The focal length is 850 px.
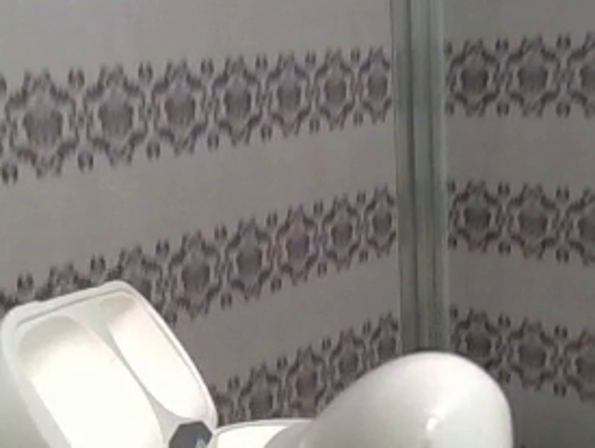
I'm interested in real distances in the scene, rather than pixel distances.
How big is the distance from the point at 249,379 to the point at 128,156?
0.232 m

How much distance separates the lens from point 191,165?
0.676 meters

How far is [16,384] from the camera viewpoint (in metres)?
0.057

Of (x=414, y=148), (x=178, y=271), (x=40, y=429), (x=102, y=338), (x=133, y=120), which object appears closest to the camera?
(x=40, y=429)

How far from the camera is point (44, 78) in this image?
0.578 metres

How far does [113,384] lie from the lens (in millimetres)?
77

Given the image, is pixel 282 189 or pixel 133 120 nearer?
pixel 133 120

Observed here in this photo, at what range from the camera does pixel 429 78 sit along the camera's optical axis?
2.748 ft

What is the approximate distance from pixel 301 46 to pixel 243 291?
0.219 m

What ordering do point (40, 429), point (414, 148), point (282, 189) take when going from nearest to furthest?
1. point (40, 429)
2. point (282, 189)
3. point (414, 148)

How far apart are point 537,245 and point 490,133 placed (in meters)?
0.115

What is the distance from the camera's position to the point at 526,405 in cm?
84.2

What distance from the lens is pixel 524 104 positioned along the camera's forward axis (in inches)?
30.86

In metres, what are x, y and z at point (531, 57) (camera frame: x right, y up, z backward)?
(0.209, 0.148, -0.772)

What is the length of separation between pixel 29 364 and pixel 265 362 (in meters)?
0.699

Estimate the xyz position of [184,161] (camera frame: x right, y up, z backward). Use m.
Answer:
(-0.088, 0.049, -0.670)

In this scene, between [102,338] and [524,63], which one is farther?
[524,63]

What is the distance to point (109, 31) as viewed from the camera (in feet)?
2.008

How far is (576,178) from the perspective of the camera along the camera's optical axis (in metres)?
0.763

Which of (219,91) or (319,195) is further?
(319,195)

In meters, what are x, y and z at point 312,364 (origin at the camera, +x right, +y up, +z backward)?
(0.014, -0.133, -0.800)

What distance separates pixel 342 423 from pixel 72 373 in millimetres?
24

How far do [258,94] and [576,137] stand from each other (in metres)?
0.282
